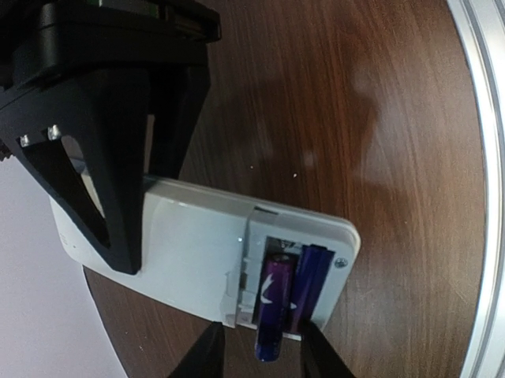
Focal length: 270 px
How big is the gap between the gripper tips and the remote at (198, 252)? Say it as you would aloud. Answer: four centimetres
